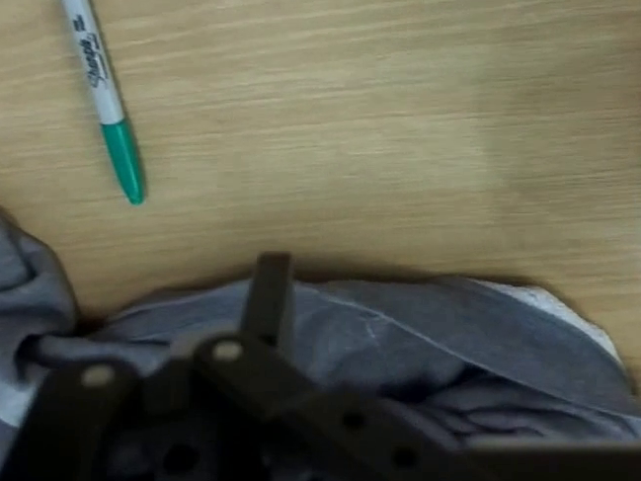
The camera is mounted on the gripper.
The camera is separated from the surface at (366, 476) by 0.083 meters.
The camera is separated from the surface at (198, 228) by 0.411 meters.
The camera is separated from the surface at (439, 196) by 0.371 meters.
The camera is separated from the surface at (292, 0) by 0.324 meters.
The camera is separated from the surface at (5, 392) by 0.401 meters.
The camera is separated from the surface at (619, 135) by 0.335 meters.
